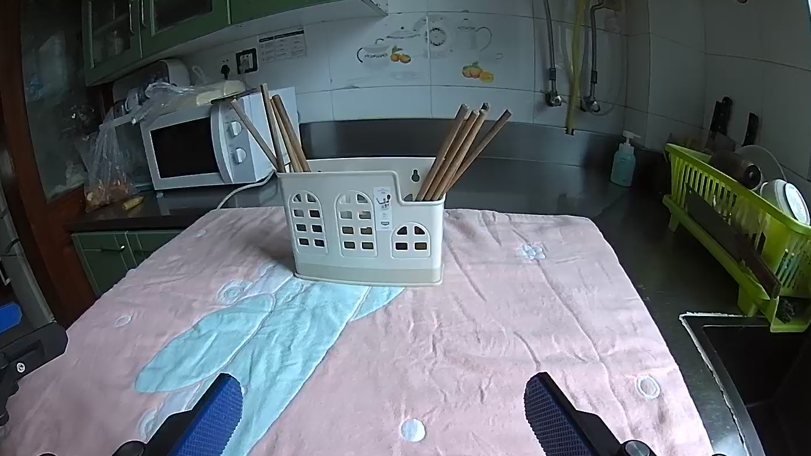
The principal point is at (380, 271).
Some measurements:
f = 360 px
Question: What is the position of the soap bottle expressed in the camera frame? Axes: x right, y down, z forward. Answer in cm.
Answer: (70.3, -30.9, 83.6)

